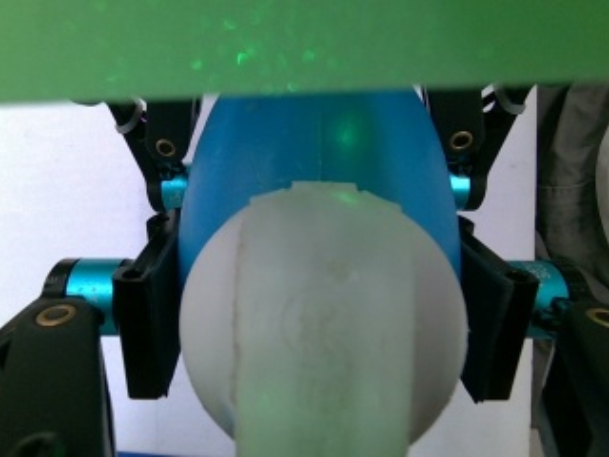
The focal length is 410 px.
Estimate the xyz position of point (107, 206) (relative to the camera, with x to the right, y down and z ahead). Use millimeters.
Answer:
(-167, -18, 334)

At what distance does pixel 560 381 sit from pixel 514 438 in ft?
1.02

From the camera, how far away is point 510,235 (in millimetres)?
327

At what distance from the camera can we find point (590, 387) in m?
0.06

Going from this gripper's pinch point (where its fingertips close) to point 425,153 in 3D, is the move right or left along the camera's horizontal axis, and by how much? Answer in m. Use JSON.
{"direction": "right", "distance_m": 0.023}

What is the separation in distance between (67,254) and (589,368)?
367 millimetres

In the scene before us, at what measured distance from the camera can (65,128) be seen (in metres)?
0.33

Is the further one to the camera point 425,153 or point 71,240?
point 71,240

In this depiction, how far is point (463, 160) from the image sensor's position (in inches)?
5.05

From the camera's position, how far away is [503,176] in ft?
1.07

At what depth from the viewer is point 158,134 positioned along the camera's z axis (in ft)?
0.39

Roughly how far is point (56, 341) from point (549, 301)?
0.09 m

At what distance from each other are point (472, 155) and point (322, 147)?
0.07 meters

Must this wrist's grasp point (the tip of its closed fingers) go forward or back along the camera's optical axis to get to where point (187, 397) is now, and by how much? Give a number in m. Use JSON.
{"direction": "forward", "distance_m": 0.222}

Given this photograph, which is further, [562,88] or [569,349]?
[562,88]

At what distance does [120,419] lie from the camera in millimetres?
337

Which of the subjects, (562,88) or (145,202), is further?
(562,88)

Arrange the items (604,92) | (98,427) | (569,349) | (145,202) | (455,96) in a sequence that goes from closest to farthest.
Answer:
(98,427) → (569,349) → (455,96) → (145,202) → (604,92)

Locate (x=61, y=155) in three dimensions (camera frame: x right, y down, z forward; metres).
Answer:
(-0.208, -0.063, 0.335)

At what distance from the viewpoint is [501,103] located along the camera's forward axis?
0.394ft

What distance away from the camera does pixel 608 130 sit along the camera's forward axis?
0.36 meters

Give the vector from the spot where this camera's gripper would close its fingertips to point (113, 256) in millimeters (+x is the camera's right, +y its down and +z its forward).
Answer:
(-162, 17, 222)

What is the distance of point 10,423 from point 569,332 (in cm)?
8.1

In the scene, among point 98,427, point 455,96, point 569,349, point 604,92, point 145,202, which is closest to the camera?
point 98,427

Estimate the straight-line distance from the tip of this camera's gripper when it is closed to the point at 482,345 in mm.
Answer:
48

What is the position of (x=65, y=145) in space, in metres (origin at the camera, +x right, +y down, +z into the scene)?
(-0.205, -0.071, 0.334)

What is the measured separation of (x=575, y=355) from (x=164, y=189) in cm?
11.4
